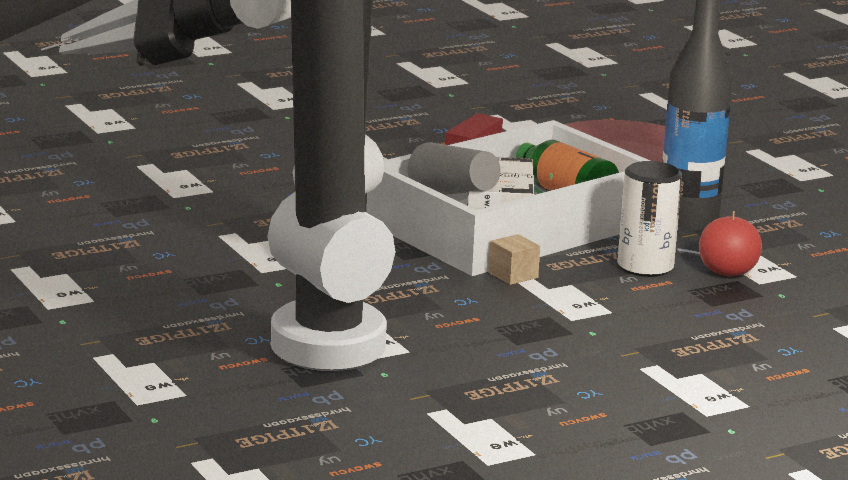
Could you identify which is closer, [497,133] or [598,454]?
[598,454]

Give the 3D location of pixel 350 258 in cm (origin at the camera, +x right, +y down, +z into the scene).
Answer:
(-7.5, 1.9, 233.3)

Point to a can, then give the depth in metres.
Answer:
[649,218], 2.607 metres

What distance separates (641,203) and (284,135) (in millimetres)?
624

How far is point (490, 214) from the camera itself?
102.59 inches

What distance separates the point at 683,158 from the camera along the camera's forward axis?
275.5 cm

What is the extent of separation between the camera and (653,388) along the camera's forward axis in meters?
2.36

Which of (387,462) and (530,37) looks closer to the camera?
(387,462)

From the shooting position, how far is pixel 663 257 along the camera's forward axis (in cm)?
263.0

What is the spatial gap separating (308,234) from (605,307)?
39.7 centimetres

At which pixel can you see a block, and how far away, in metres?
(514, 259), 2.589 metres

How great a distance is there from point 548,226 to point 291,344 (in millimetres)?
436

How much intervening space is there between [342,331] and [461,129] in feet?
1.97

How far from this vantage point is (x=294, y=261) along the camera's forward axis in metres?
2.36

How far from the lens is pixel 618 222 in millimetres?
2750

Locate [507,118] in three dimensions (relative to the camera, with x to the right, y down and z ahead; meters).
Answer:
(0.115, -0.168, 3.140)

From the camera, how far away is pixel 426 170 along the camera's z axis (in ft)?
8.89

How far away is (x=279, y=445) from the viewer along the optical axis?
2.21m

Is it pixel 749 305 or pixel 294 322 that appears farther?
pixel 749 305
